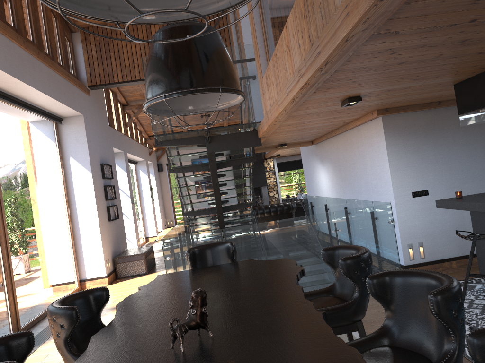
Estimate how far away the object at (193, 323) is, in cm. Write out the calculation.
Opposite edges: (205, 291), (171, 348)
Real span ~ 32.2 cm
Span in pixels = sqrt((205 - 171)**2 + (348 - 291)**2) = 66 px
Focal length ~ 420 px
Distance = focal length * real span / span in pixels = 420 * 32.2 / 66 = 204.9 cm
